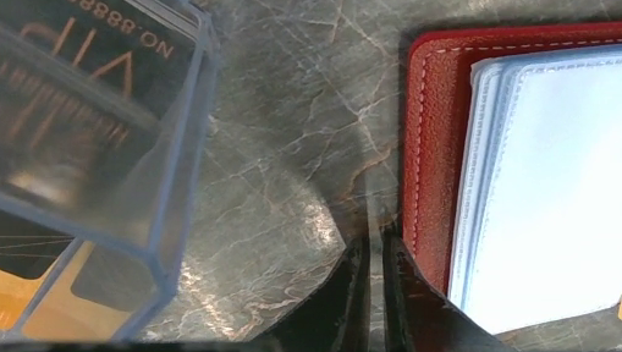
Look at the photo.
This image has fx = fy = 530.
Looking through the camera, point <216, 150> is about 5.0in away.
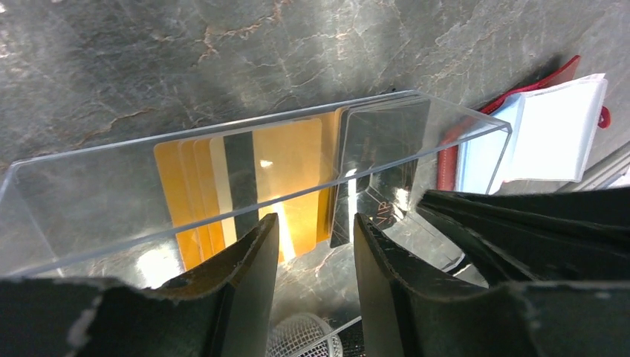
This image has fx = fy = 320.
Looking through the camera, point <233, 330> is about 2.7in away.
